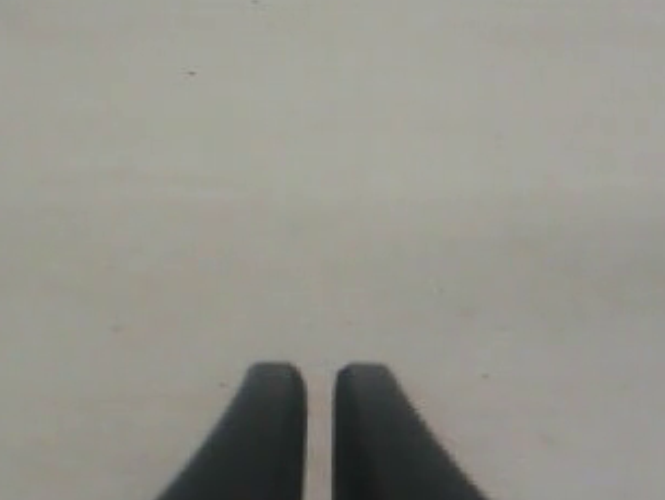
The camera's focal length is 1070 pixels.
Depth of the surface at (653, 97) from the viewer? Report lengths in inches.
21.8

Tell me how far into the scene the surface at (164, 337) sits, measured from the camera. Report lengths in inches.
15.2

Estimate how far from the lens the surface at (223, 81) is. Report lengths in inches.
20.8

For this image, determine the depth of the surface at (249, 162). Report lengths in inches.
18.7

which of the surface at (637, 457) and the surface at (3, 147) does the camera see from farther away
surface at (3, 147)

